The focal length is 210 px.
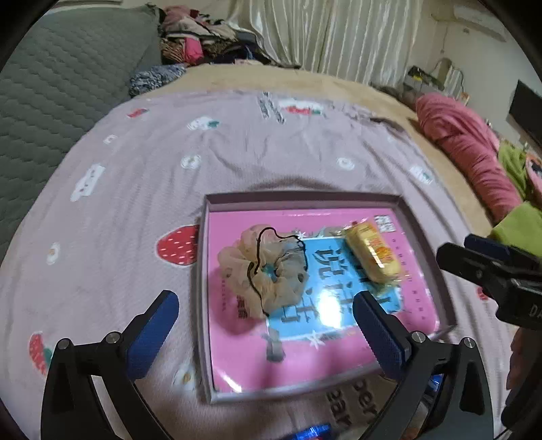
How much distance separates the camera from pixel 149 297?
191 millimetres

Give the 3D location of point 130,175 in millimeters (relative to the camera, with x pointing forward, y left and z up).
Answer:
(288, 231, 95)

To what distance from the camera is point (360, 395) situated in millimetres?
153

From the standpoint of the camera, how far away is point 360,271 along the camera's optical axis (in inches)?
9.43

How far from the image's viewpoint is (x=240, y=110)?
0.454m

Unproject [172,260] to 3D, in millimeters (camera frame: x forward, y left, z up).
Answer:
(223, 109, -32)

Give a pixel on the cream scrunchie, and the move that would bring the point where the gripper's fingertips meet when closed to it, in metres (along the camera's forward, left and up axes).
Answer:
[261,271], offset (0.059, 0.006, -0.001)

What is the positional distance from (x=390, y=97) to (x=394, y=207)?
137.0 cm

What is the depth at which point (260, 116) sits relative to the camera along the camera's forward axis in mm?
443

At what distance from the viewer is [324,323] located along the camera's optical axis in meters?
0.200

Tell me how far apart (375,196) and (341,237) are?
9.8cm

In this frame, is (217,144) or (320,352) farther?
(217,144)

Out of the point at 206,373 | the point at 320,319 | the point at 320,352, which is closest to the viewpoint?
the point at 206,373

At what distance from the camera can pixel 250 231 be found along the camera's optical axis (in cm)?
21.3

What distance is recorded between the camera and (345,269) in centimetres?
23.9

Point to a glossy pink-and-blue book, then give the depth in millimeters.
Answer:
(305,352), 181 millimeters

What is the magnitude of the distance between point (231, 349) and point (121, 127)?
21.39 inches

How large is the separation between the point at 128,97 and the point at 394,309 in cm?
114.8

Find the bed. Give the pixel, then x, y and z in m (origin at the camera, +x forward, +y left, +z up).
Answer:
[142, 176], at (0.289, 0.204, 0.091)

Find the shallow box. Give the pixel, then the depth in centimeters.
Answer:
(298,198), 27.7 centimeters

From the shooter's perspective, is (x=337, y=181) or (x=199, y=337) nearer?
(x=199, y=337)
